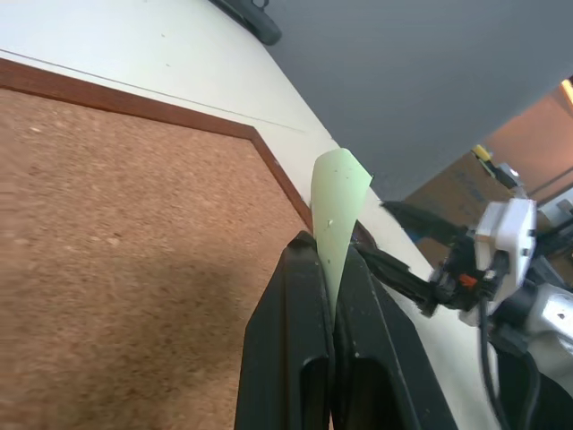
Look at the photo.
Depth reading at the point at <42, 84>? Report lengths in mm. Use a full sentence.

The estimated depth of the point at <42, 84> from the camera is 165 mm.

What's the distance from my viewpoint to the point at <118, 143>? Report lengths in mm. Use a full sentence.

The distance from the camera to the point at <118, 143> comes out to 180 mm.

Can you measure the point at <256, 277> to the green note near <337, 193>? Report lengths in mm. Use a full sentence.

The point at <256, 277> and the green note near <337, 193> are 121 mm apart.

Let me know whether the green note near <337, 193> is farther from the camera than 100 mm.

nope

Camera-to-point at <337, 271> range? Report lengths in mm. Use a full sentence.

The camera is separated from the point at <337, 271> by 73 mm.

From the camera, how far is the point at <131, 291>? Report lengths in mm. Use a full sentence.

The point at <131, 291> appears at a camera distance of 134 mm.

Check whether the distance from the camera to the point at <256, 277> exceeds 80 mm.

yep

